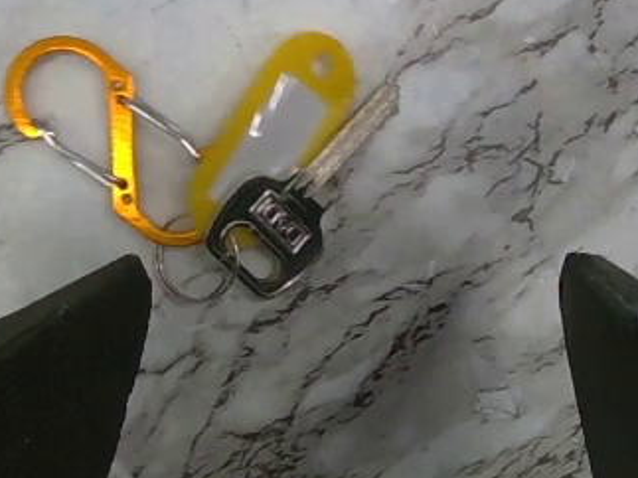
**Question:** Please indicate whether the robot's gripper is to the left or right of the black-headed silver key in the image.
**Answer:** Right

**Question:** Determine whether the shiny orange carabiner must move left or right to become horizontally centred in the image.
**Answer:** Right

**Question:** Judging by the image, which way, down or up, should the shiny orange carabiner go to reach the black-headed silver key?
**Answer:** Down

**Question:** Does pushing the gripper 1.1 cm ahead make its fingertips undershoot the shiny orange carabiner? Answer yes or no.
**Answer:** Yes

